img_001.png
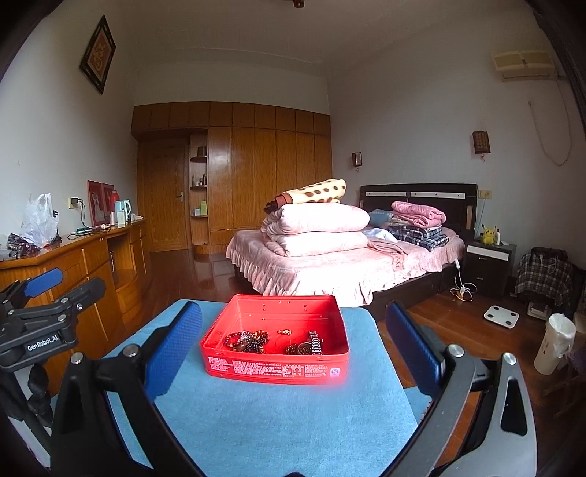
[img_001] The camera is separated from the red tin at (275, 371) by 32 cm.
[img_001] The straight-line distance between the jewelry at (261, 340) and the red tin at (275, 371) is 11 cm.
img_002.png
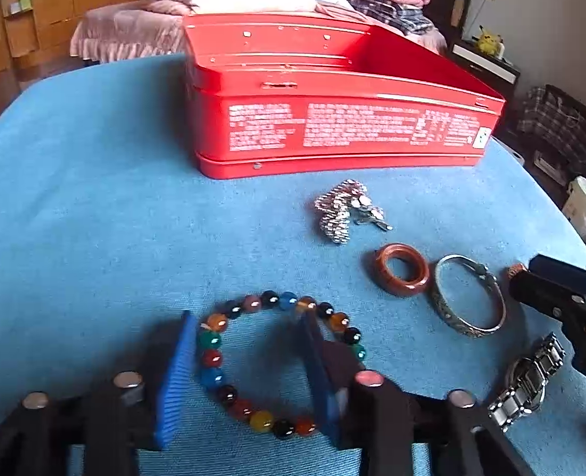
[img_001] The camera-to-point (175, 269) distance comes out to 273 cm.
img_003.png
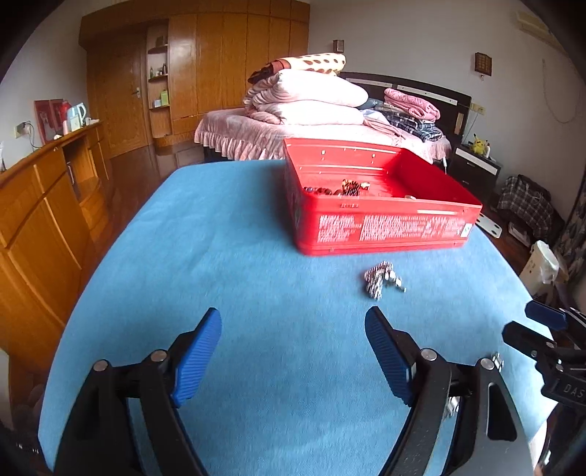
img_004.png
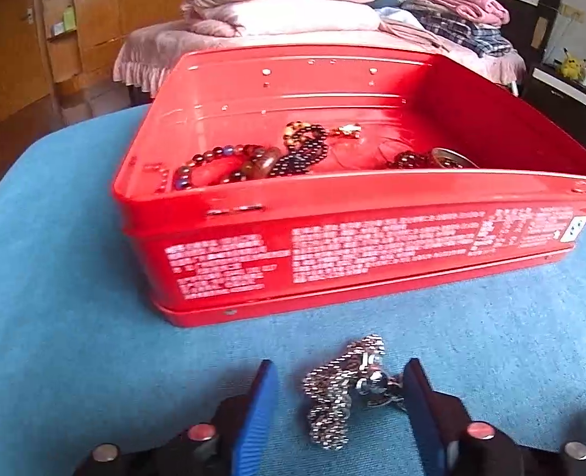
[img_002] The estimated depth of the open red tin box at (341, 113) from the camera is 18 cm.
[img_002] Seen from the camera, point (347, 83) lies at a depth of 16 cm.
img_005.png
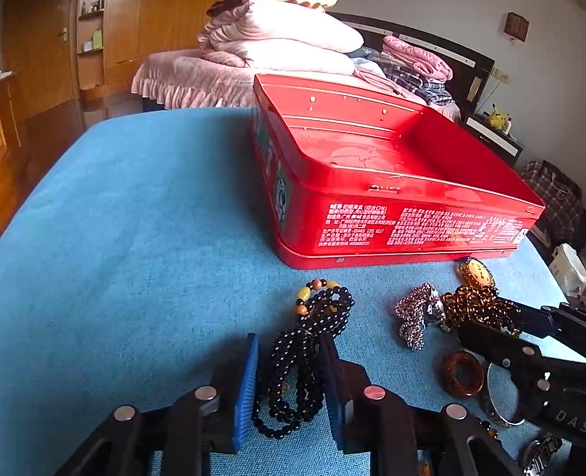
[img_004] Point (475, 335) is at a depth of 13 cm.
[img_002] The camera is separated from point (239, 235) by 16 cm.
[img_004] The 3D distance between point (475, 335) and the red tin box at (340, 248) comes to 8 cm.
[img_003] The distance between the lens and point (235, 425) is 11 cm.
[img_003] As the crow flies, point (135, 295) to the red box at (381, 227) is 25 cm.
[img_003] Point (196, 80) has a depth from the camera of 228 cm.
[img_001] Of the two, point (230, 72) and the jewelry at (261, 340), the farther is point (230, 72).
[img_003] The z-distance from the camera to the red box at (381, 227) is 21 cm.
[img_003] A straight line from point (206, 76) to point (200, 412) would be 356 cm long.
